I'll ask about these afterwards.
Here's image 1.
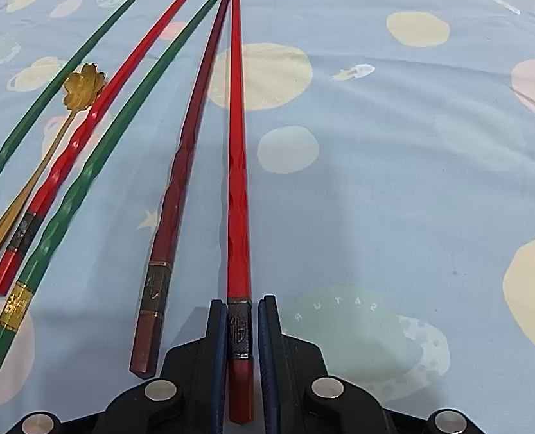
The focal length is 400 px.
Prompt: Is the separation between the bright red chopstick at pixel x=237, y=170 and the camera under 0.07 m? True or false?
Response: false

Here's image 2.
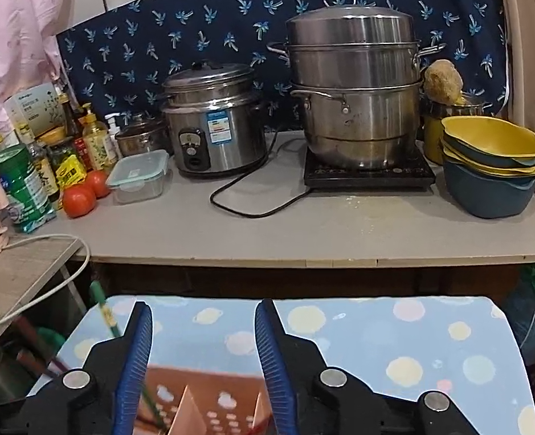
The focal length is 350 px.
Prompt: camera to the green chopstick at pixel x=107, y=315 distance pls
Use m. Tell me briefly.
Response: Around 0.263 m.

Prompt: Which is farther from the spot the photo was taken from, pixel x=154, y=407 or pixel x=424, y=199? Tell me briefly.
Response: Pixel x=424, y=199 is farther.

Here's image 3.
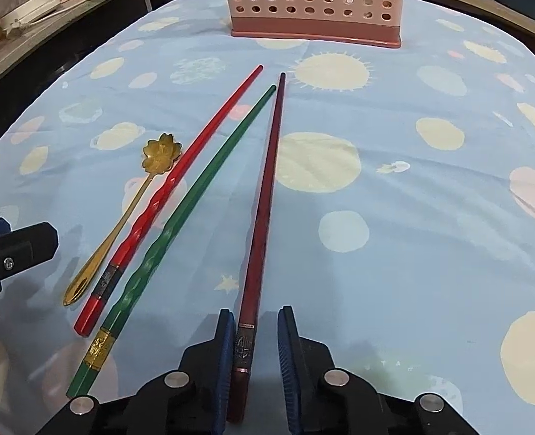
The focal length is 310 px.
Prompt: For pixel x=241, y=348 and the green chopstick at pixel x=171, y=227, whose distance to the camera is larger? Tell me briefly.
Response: Looks like the green chopstick at pixel x=171, y=227.

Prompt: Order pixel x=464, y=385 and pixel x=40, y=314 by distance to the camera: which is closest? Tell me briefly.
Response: Closer: pixel x=464, y=385

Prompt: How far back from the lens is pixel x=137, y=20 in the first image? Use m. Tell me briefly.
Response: About 0.225 m from the camera.

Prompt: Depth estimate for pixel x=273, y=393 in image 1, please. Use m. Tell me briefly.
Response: Its depth is about 0.076 m.

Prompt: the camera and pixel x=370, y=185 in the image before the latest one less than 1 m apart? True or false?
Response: true

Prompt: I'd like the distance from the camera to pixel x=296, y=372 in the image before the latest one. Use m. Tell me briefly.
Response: Maybe 0.084 m.

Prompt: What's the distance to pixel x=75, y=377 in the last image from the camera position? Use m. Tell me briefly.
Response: Somewhere near 0.111 m.

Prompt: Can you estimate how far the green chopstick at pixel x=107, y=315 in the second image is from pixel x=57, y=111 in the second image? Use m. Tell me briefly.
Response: About 1.075 m, straight-line.

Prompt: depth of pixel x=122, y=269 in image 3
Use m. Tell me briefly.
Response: Around 0.144 m.

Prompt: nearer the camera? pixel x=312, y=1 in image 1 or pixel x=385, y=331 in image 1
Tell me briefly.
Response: It's pixel x=385, y=331 in image 1.

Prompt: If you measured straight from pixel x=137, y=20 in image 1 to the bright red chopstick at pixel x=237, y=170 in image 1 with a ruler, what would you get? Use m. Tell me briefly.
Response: Somewhere around 0.149 m.

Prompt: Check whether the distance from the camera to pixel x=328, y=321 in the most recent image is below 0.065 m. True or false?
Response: false

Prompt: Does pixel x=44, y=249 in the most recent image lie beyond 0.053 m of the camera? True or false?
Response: true

